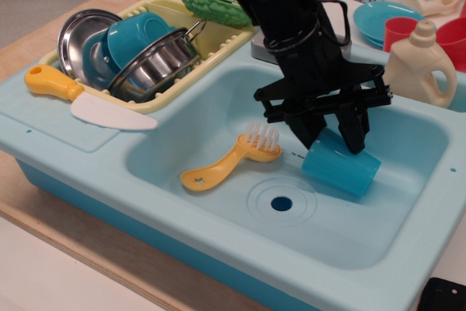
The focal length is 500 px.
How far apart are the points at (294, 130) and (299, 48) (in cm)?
7.9
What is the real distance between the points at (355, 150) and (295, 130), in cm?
4.9
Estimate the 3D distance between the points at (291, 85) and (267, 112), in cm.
4.5
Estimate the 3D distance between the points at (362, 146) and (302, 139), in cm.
4.7
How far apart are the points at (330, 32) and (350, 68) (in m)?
0.031
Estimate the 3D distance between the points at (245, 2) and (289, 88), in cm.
7.5
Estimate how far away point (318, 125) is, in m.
0.410
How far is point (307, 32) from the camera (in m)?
0.326
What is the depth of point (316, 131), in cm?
40.5
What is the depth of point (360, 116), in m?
0.365
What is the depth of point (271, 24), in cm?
32.5
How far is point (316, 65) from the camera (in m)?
0.341
